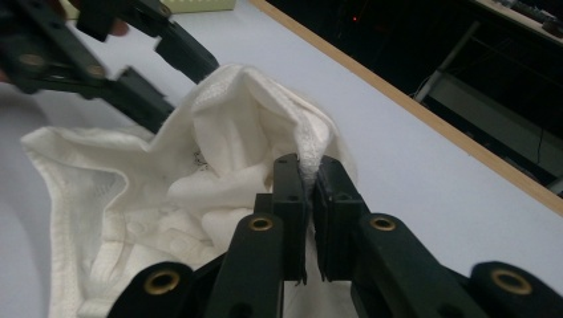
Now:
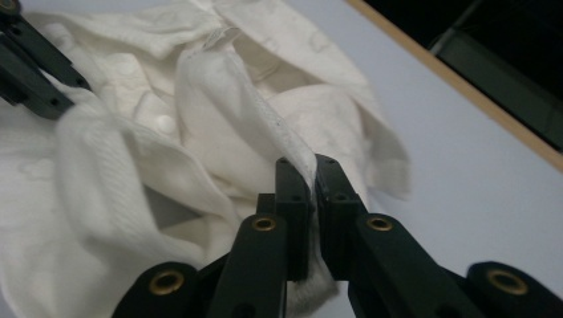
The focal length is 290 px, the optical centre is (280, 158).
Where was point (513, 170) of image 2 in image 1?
[492, 200]
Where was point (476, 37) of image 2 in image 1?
[460, 78]
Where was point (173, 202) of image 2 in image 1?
[209, 235]
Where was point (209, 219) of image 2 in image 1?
hidden
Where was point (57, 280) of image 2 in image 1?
hidden
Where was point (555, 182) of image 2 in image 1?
[532, 209]
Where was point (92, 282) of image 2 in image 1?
hidden
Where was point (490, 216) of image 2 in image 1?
[473, 241]
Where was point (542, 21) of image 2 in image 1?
[518, 63]
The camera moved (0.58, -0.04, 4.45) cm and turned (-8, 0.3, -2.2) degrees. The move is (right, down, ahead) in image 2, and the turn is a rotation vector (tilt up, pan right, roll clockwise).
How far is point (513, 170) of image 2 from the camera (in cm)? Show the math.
In image 1: (492, 200)
Lens distortion: small
Without the rotation = (492, 200) rotated by (8, -0.3, 2.2) degrees = (486, 167)
Parallax in x = 486 - 513 = -27 px
Pixels from centre = 486 - 280 = 206 px
Depth = (focal length × move right - pixels from centre × move ahead) / parallax = (290 × 0.58 - 206 × 4.45) / (-27) = (168.2 - 916.7) / (-27) = -748.5 / (-27) = 27.7 cm
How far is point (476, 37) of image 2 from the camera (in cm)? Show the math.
In image 1: (460, 78)
Lens distortion: small
Without the rotation = (460, 78) rotated by (8, -0.3, 2.2) degrees = (470, 40)
Parallax in x = 470 - 476 = -6 px, too small to triangulate
Estimated depth ≈ 138.5 cm
